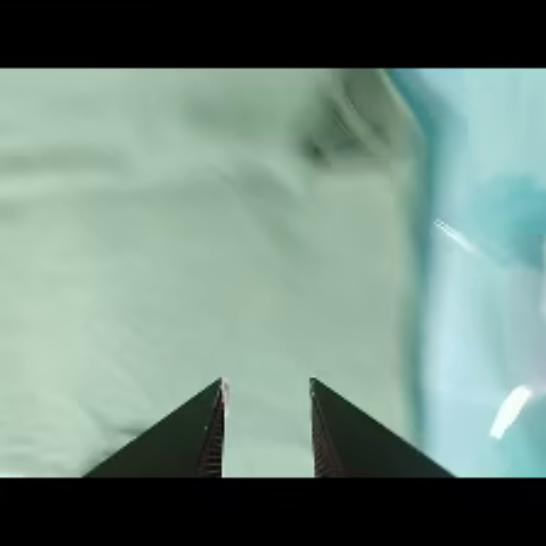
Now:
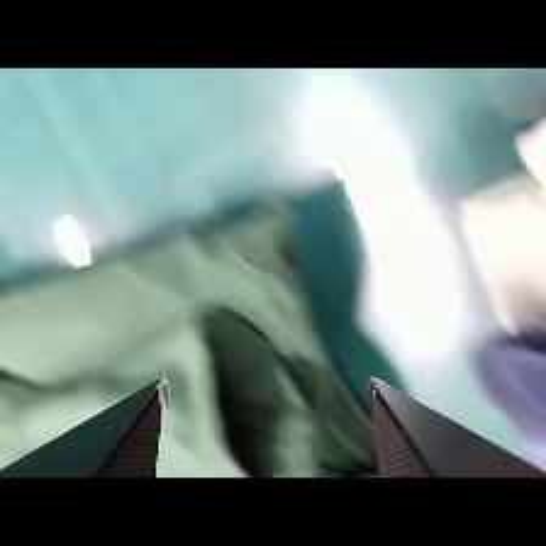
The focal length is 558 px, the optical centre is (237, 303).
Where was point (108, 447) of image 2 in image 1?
on the gripper
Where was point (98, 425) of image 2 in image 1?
on the gripper
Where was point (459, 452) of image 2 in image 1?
on the gripper
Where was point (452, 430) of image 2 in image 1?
on the gripper
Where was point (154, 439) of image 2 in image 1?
on the gripper
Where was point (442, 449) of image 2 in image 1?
on the gripper
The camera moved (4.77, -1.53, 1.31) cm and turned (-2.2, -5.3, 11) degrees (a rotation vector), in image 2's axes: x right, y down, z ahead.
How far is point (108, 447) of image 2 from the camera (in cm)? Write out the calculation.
Same point in image 1: it moves with the camera, so can't triangulate
Estimated depth ≈ 14.5 cm
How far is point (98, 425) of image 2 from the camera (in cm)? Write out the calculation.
Same point in image 1: it moves with the camera, so can't triangulate
Estimated depth ≈ 15.7 cm
